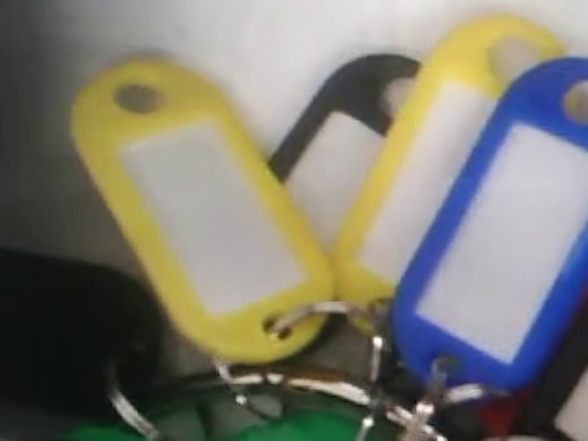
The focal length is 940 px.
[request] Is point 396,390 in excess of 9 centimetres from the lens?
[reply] yes
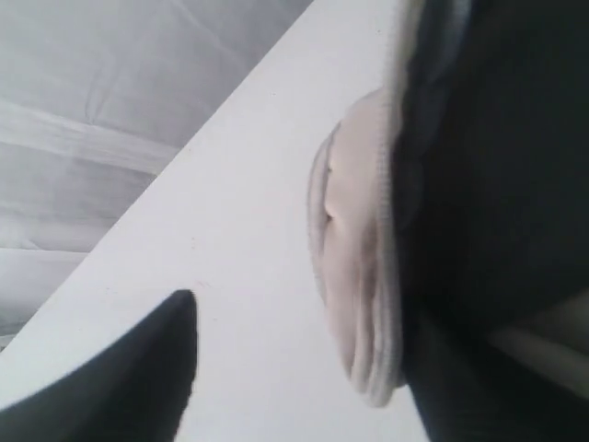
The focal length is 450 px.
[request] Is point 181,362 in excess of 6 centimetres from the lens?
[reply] yes
